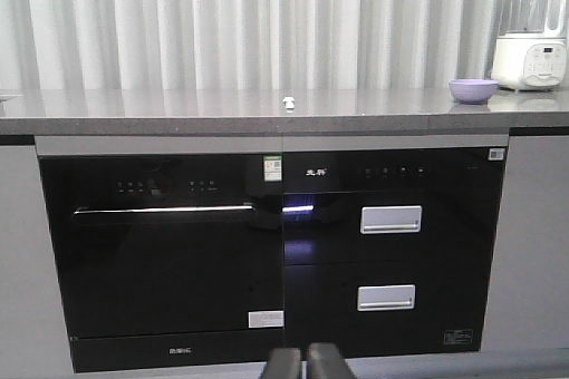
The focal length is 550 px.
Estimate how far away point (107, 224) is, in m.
1.389
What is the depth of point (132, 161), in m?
1.346
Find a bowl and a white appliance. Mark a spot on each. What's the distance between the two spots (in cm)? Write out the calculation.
Bowl: pixel (466, 89), depth: about 149.8 cm
White appliance: pixel (531, 44), depth: about 174.3 cm
Offset across the image: about 34.5 cm
Depth offset = 174.3 - 149.8 = 24.5 cm
Straight-line distance = sqrt(offset across the image^2 + depth offset^2) = sqrt(34.5^2 + 24.5^2) = 42.3 cm
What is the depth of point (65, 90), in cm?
180.7
